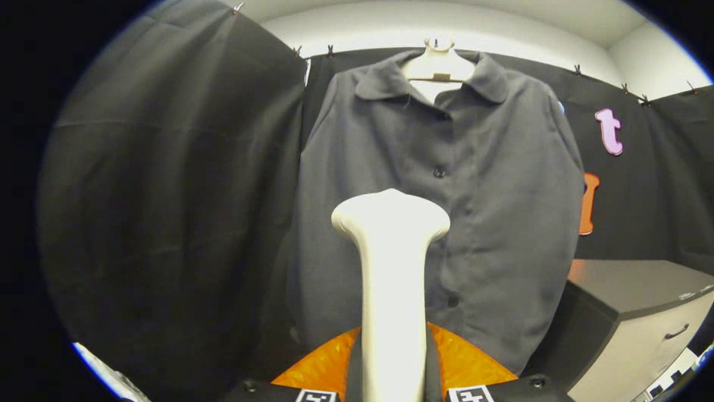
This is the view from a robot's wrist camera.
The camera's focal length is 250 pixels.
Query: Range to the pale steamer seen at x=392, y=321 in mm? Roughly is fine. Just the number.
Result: 109
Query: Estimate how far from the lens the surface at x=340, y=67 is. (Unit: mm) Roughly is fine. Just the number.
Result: 1195
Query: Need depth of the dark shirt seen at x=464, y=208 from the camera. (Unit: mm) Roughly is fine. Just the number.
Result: 314
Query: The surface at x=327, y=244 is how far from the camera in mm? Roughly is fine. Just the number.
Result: 346
